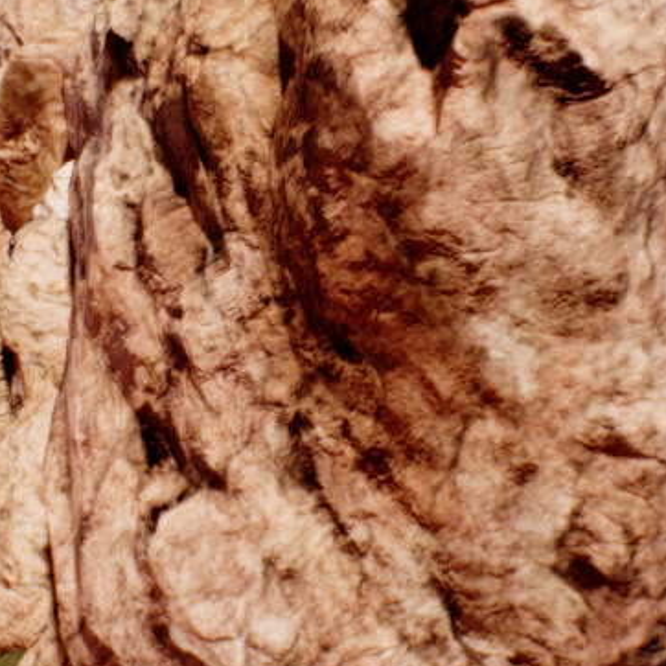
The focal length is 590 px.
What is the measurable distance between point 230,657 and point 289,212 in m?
2.61

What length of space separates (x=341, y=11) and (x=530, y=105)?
3.99 ft

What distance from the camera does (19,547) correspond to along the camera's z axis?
623cm

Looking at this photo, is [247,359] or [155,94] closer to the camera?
[247,359]

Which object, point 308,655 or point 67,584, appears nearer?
point 308,655

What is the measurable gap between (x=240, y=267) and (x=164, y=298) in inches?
30.7

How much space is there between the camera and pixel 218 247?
3.87 metres

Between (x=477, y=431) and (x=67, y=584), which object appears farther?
(x=67, y=584)

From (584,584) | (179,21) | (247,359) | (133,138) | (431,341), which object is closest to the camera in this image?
(431,341)

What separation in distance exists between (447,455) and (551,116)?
171 cm

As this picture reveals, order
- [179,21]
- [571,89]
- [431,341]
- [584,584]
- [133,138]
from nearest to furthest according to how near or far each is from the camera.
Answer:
1. [571,89]
2. [431,341]
3. [584,584]
4. [179,21]
5. [133,138]

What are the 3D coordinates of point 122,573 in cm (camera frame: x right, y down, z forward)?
(-137, 151, 409)

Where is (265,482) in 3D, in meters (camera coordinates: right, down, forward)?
(-0.39, 0.83, 3.59)

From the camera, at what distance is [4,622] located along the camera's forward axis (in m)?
6.37

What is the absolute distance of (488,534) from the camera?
318 cm

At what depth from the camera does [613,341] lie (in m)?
2.71

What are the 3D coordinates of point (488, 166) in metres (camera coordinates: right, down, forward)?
(0.66, -0.72, 2.44)

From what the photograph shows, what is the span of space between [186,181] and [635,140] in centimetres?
304

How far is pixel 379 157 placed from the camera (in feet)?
8.68

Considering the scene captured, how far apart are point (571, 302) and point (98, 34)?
6317 mm

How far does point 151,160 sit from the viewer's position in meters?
4.58

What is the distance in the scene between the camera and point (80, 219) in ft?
18.9

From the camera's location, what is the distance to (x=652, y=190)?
8.24 feet
